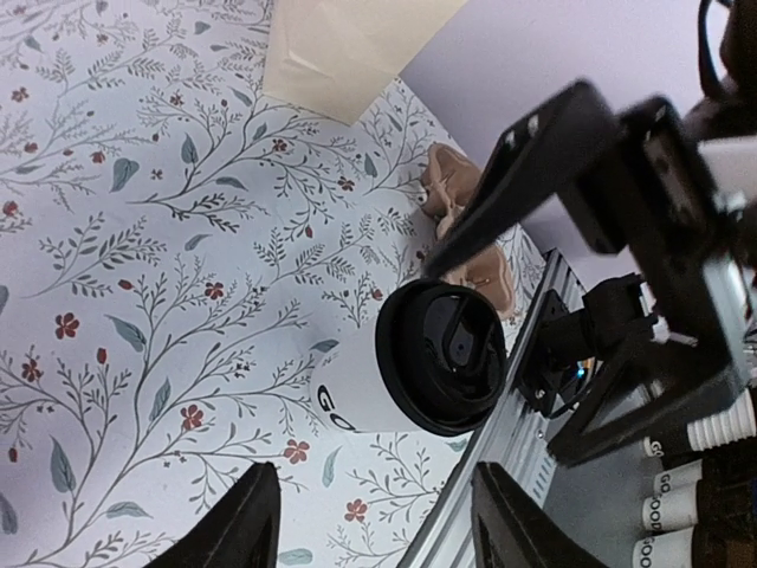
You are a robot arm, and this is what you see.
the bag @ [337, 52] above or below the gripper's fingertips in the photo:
above
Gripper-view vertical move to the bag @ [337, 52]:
up
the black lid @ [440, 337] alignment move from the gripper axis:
right 3.1 cm, down 2.3 cm
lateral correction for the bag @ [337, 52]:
left
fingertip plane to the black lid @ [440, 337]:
10.1 cm
